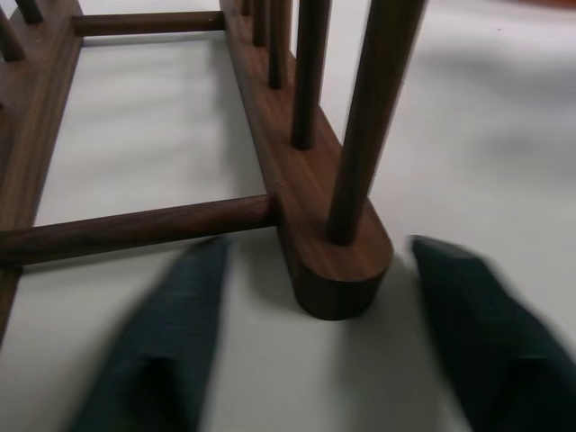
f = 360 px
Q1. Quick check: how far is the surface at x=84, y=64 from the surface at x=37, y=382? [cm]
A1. 16.7 cm

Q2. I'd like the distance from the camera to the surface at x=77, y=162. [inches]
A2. 5.2 in

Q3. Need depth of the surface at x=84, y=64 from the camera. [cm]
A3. 18.5 cm

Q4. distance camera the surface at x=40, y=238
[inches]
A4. 3.7 in

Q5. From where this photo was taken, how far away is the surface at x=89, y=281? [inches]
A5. 3.8 in

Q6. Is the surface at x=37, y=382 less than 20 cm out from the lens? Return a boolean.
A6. True

